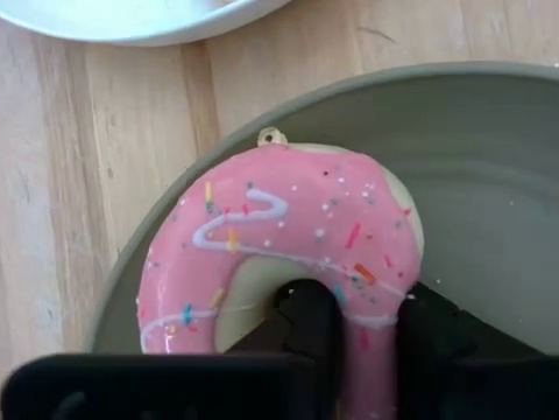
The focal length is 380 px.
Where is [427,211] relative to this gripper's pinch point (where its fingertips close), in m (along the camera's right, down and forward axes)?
(0.020, -0.019, -0.004)

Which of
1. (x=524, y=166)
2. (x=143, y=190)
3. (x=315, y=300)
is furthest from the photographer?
(x=143, y=190)

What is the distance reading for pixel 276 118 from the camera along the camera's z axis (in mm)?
120

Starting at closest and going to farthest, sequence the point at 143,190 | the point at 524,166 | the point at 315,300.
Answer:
the point at 315,300 < the point at 524,166 < the point at 143,190

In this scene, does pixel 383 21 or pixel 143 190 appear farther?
pixel 143 190

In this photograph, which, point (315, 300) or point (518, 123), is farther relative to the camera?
point (518, 123)

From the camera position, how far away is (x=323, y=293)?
0.080 m

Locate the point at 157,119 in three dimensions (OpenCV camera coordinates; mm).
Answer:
(-42, -31, 135)

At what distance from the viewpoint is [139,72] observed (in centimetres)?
13.7

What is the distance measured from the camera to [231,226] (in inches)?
3.19

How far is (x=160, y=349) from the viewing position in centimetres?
8.5

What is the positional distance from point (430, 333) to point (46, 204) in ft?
0.467

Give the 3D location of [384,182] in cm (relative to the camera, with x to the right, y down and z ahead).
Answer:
(2.3, -0.6, 7.9)

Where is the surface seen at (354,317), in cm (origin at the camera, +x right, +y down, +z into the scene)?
(1.6, 2.2, 7.7)

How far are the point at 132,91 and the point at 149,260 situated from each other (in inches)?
2.98

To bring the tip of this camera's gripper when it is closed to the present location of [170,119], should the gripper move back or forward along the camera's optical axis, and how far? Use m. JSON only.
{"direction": "forward", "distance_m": 0.026}

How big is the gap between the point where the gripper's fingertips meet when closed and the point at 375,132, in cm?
4.3

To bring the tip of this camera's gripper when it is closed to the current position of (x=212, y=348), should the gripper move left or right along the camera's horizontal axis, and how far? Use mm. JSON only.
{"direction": "left", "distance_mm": 36}

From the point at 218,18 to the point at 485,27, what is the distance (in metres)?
0.077

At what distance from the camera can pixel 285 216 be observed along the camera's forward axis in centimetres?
7.8

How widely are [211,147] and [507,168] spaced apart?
0.299ft

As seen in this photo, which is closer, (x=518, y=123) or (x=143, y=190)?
(x=518, y=123)

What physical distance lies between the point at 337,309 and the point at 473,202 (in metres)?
0.051

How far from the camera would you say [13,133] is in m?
0.153

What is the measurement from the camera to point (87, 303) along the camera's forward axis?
0.463ft

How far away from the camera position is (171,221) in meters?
0.087
